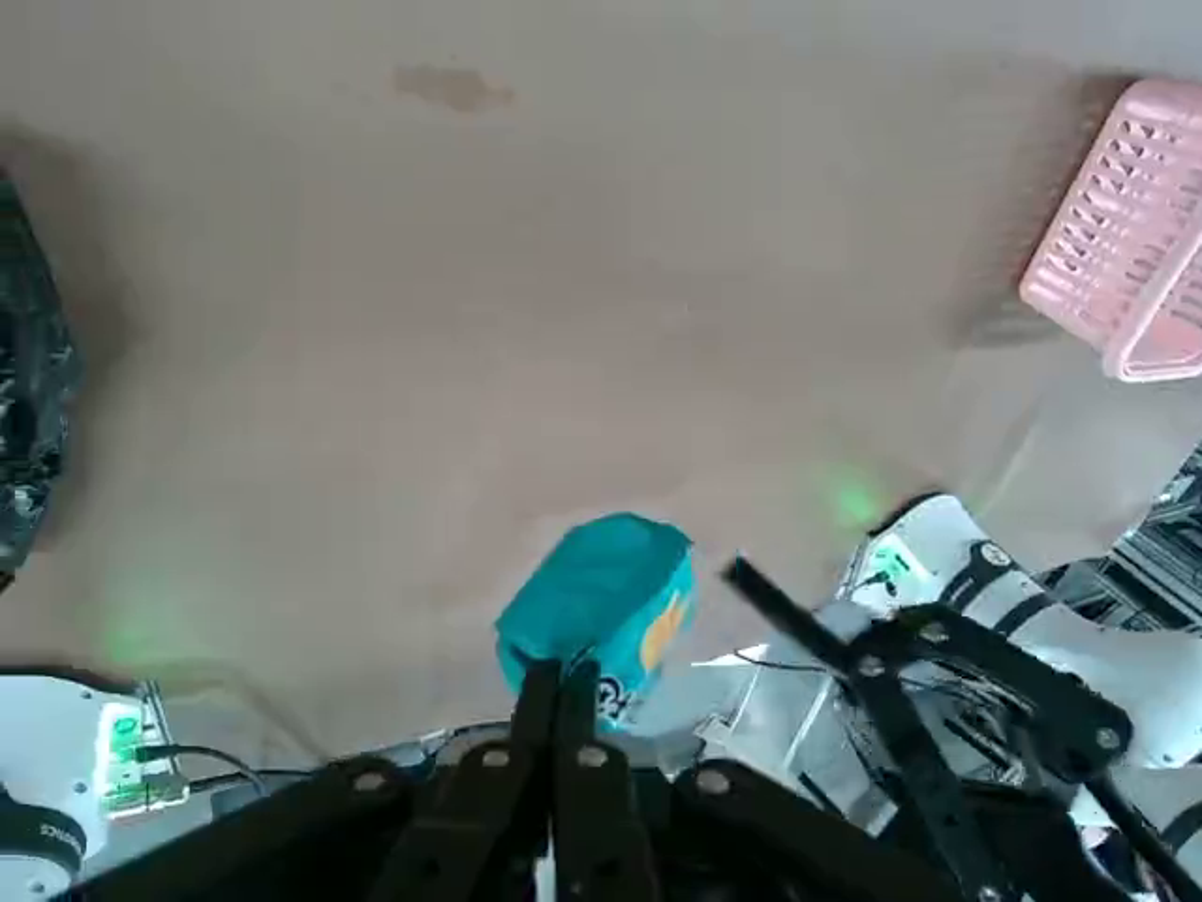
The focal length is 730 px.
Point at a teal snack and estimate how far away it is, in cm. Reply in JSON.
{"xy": [611, 596], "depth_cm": 16.8}
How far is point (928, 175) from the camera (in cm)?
64.9
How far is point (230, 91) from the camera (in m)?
0.41
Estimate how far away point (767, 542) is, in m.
0.90
